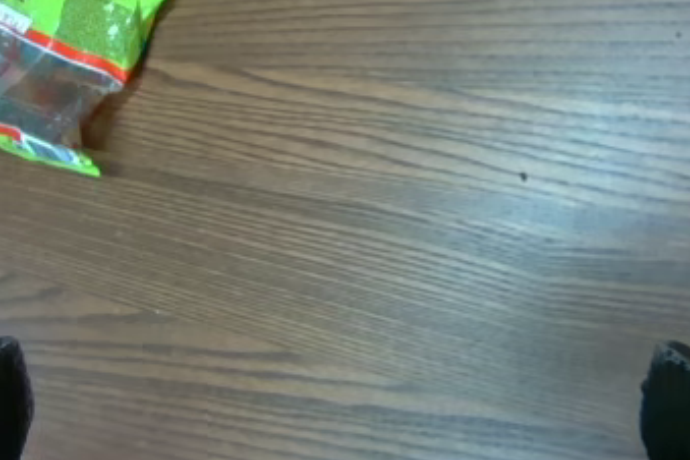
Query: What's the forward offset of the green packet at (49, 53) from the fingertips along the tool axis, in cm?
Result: That'd be 35.0cm.
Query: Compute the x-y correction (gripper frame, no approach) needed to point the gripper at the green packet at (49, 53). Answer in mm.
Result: The gripper should go 191mm left and 63mm down.
